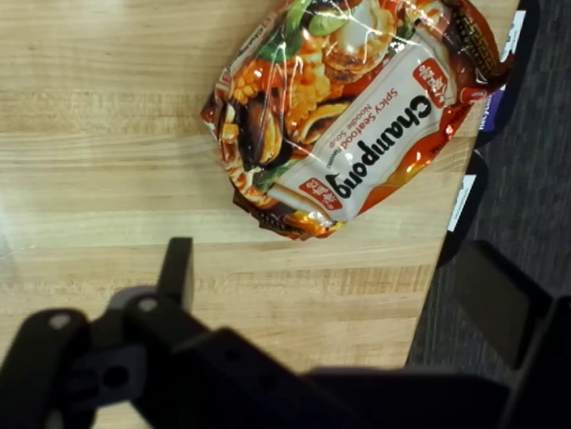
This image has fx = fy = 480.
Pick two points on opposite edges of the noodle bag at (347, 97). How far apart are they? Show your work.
Physical span ~ 12.9 cm
Endpoints: (265, 19), (422, 169)
Apparent span = sqrt((422 - 265)**2 + (169 - 19)**2) = 217 px
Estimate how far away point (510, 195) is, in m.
1.661
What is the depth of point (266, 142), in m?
0.262
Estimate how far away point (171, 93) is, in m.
0.282
